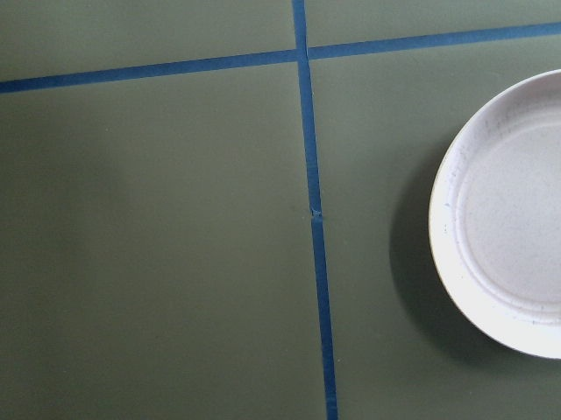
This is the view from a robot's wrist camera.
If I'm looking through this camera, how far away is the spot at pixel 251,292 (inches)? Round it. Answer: 14 in
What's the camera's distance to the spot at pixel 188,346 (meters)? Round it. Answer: 0.36 m
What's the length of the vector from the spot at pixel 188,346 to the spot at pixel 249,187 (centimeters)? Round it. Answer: 15 cm
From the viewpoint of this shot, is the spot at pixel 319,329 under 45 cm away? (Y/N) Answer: Y
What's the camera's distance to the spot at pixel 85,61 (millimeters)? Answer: 345 mm
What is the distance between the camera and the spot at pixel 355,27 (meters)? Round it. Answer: 0.34 m
